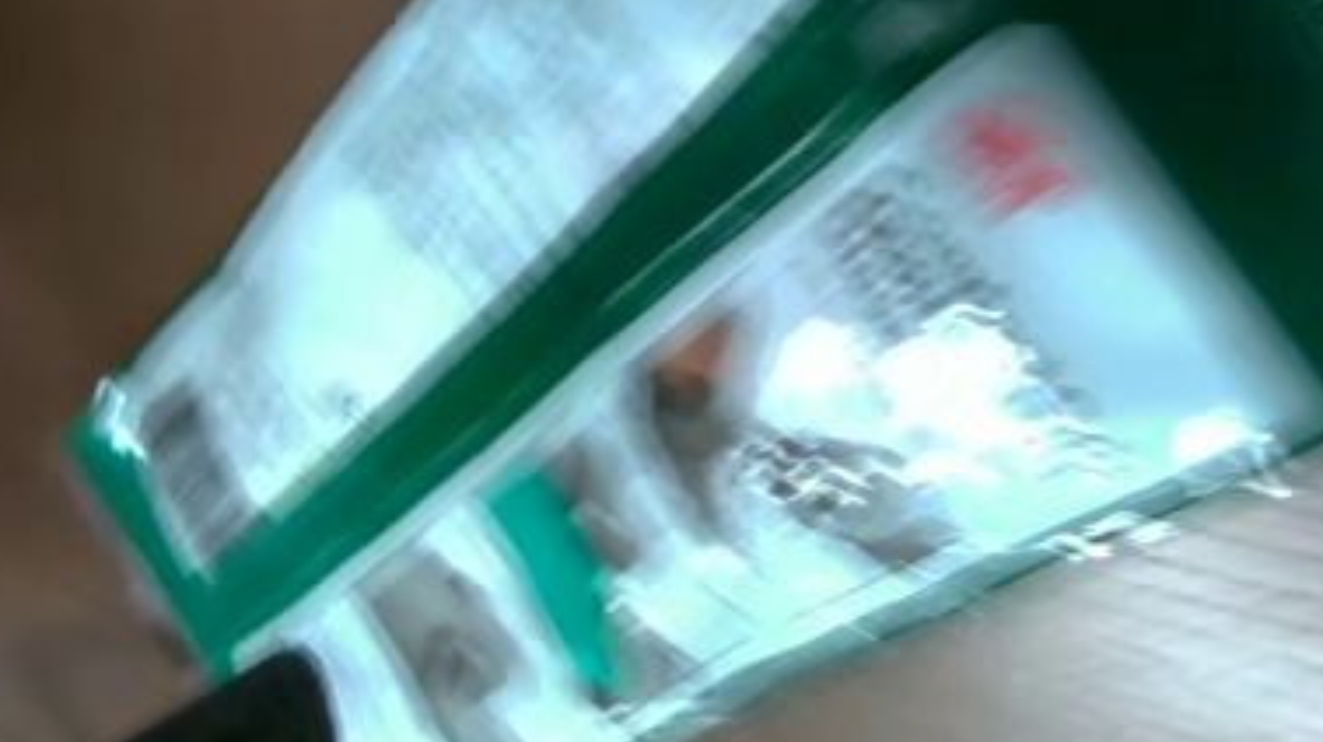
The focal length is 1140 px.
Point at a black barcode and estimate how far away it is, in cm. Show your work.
Location: (208, 516)
Endpoints: (155, 400), (223, 546)
Apparent size = sqrt((223 - 155)^2 + (546 - 400)^2) = 161 px
Actual size ≈ 4.0 cm
Distance from the camera = focal length * actual size / apparent size = 1140 * 4.0 / 161 = 28.3 cm
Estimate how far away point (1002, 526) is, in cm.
16.3
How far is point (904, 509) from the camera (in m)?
0.169
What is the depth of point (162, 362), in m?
0.270
